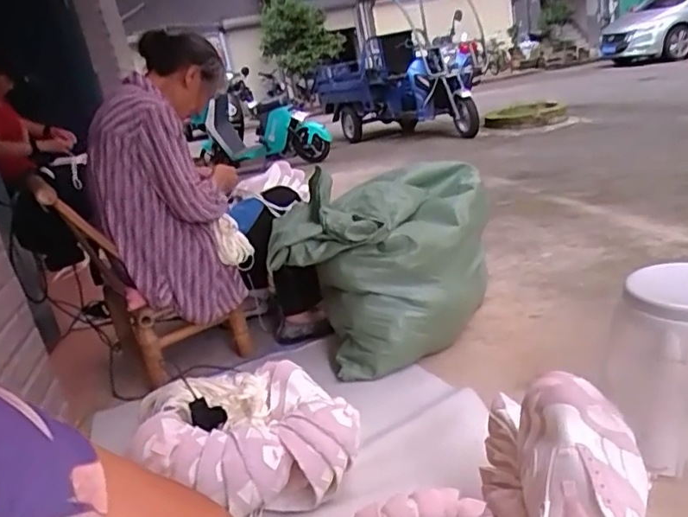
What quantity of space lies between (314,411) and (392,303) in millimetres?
411

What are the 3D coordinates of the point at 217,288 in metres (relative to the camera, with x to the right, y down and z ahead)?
(-0.337, 0.079, 1.580)

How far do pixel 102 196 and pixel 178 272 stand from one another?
260 mm

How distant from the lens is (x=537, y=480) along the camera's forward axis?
734mm

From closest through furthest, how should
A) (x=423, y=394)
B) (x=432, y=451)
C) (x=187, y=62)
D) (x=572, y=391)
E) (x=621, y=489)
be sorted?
1. (x=621, y=489)
2. (x=572, y=391)
3. (x=432, y=451)
4. (x=423, y=394)
5. (x=187, y=62)

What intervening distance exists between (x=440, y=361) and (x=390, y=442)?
402 mm

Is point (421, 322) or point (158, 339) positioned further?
point (158, 339)

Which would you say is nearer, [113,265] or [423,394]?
[423,394]

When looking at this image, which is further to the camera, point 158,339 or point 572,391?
point 158,339

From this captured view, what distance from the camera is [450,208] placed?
1.576 metres

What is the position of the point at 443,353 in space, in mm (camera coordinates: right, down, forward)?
(277, 264, 1616)

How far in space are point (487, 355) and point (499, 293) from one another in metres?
0.355

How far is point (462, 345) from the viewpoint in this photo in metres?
1.610

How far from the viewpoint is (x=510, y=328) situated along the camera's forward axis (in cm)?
162.7

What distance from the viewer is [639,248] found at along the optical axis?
6.923 feet

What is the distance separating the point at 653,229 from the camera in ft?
7.495

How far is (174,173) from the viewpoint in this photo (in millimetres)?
1406

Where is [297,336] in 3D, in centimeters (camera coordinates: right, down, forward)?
(-13.9, 23.5, 177.1)

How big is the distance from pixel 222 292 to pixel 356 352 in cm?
40.0

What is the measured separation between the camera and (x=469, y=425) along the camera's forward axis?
120.5 cm

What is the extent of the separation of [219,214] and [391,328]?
0.523 meters

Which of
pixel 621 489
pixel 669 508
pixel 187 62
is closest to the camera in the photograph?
pixel 621 489

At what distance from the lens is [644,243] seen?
2.150 meters
